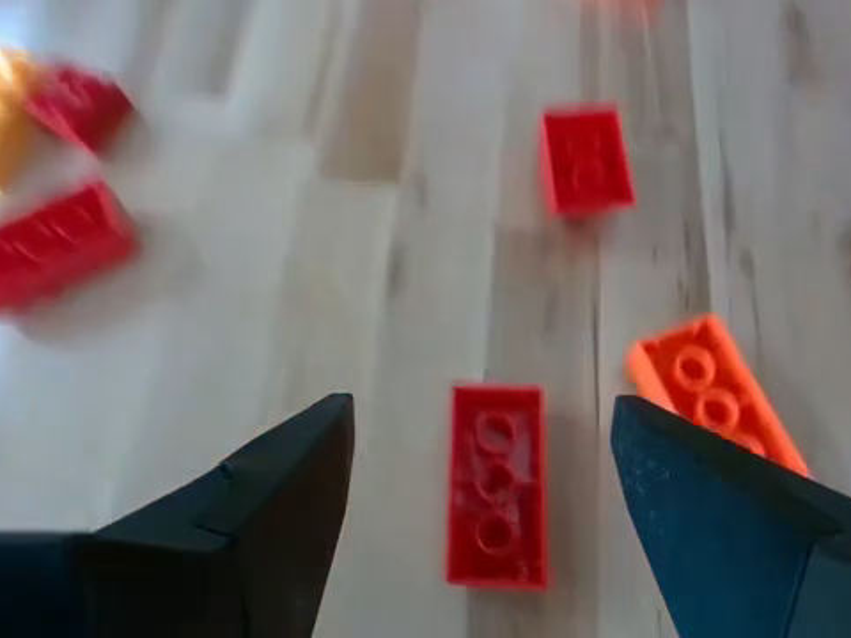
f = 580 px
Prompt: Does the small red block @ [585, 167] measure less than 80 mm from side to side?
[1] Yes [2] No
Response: [1]

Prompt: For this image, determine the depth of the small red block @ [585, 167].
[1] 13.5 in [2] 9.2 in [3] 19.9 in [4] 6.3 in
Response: [2]

